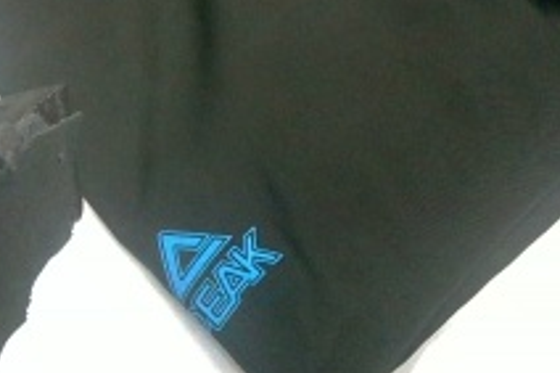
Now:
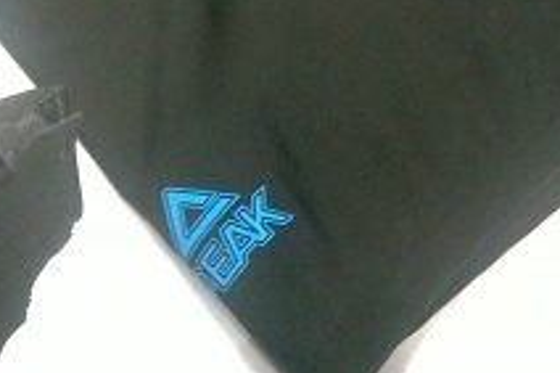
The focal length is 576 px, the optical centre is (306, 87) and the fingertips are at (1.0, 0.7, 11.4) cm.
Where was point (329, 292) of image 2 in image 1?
[320, 327]
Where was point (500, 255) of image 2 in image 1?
[486, 282]
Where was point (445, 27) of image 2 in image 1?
[423, 69]
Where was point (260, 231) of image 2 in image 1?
[251, 270]
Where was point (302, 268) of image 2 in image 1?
[293, 305]
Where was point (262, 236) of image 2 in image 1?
[254, 276]
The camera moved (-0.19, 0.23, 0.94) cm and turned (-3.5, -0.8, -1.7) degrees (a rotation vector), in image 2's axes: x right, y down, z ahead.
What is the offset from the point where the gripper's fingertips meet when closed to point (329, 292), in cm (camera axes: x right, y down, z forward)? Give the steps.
Match in image 1: (320, 327)
Lens distortion: small
With the camera's turn undone = (320, 327) rotated by (3.5, 0.8, 1.7) degrees = (321, 287)
Parallax in x = 321 − 329 = -8 px, too small to triangulate
Depth by eye ≈ 14.4 cm
Right of the camera = (x − centre x) × depth ÷ focal length = (329 − 306) × 14.4 ÷ 576 = 0.6 cm
Down from the camera = (y − centre y) × depth ÷ focal length = (292 − 87) × 14.4 ÷ 576 = 5.1 cm
From the fingertips = (right, down, depth) − fingertips = (0.6, 5.1, 14.4) − (1.0, 0.7, 11.4) = (-0.4, 4.4, 3.0) cm
Between the fingers? no
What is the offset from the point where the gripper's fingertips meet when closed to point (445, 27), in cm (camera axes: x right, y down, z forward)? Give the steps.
Match in image 1: (423, 69)
Lens distortion: small
With the camera's turn undone = (423, 69) rotated by (3.5, 0.8, 1.7) degrees = (433, 37)
Parallax in x = 433 − 445 = -12 px
Pixels from centre = 433 − 306 = 127 px
Depth = (focal length × move right − pixels from centre × move ahead) ÷ parallax = (576 × (-0.19) − 127 × 0.94) ÷ (-12) = (-109.44 − 119.38) ÷ (-12) = -228.82 ÷ (-12) = 19.1 cm
Right of the camera = (x − centre x) × depth ÷ focal length = (445 − 306) × 19.1 ÷ 576 = 4.6 cm
Down from the camera = (y − centre y) × depth ÷ focal length = (27 − 87) × 19.1 ÷ 576 = -2.0 cm
From the fingertips = (right, down, depth) − fingertips = (4.6, -2.0, 19.1) − (1.0, 0.7, 11.4) = (3.6, -2.7, 7.7) cm
Between the fingers? no
